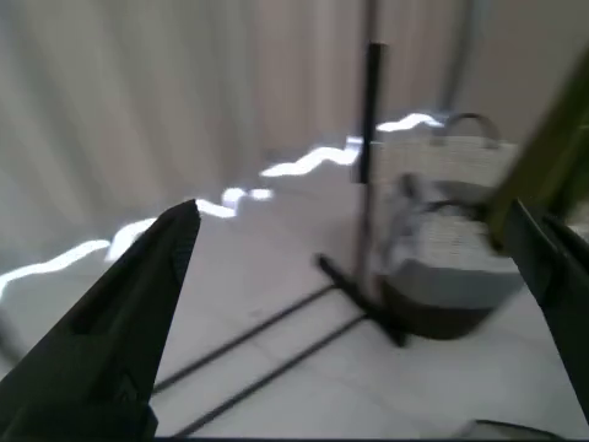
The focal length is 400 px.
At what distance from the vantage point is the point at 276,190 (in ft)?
5.425

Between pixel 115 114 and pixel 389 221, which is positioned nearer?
pixel 389 221

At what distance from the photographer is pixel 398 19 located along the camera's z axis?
4.896 feet

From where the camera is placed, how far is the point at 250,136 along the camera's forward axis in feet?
4.803

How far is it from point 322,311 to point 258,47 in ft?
2.836

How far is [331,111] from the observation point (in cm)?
162.4

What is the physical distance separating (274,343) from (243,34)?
94.1 centimetres

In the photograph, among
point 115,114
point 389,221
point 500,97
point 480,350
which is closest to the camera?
point 389,221

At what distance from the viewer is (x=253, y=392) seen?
1.011 meters

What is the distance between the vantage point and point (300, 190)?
1.639 meters

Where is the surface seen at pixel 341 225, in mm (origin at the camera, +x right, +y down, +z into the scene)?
(181, 16, 1453)

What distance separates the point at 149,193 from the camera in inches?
55.43

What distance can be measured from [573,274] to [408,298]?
93.9cm

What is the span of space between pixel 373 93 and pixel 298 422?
775 millimetres

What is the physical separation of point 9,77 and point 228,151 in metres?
0.648

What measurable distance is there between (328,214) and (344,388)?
0.683 m

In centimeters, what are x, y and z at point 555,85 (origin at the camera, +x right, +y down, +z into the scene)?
(96.1, -50.0, 137.6)

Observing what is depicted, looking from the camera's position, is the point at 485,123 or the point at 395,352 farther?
the point at 485,123

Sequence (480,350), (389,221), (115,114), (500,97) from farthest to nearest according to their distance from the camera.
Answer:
(500,97) → (115,114) → (480,350) → (389,221)

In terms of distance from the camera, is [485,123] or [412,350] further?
[485,123]

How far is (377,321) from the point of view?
3.730ft

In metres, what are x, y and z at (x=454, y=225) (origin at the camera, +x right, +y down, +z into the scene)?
(0.335, 0.009, 0.796)

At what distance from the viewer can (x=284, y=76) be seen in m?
1.411
